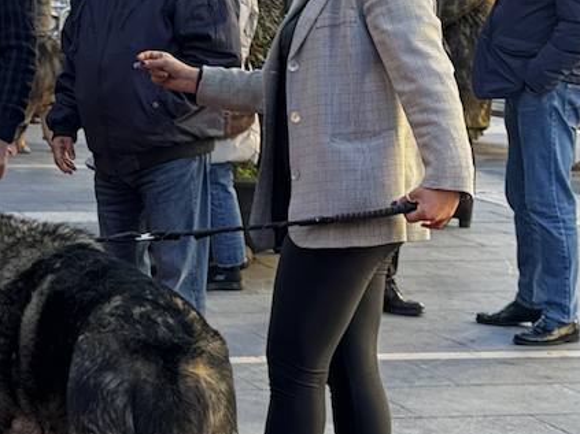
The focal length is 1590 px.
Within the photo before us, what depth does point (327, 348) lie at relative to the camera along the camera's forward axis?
445cm

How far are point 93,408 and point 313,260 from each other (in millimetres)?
889

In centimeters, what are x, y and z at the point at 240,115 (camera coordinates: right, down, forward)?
(-17, -35, 549)

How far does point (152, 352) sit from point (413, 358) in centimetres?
402

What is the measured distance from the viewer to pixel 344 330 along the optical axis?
14.9 ft

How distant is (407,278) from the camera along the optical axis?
31.5 ft

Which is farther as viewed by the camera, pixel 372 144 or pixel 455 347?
pixel 455 347

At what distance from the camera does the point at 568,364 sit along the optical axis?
25.4ft

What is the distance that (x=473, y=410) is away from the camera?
6.83m

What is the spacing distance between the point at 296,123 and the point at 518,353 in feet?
11.9

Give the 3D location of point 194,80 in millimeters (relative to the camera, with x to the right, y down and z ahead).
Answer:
(-299, -428, 4983)

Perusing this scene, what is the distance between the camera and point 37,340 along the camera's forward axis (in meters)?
4.12

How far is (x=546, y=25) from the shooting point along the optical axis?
8.19 m

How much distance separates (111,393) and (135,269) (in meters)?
0.49

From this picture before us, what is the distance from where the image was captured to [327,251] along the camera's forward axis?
4.42 metres

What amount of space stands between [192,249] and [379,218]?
71.9 inches

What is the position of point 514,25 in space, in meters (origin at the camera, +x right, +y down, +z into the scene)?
(1.12, -0.97, 8.25)

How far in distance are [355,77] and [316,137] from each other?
20 cm

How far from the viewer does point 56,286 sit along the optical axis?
414 centimetres

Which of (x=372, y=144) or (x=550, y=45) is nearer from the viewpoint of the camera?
(x=372, y=144)
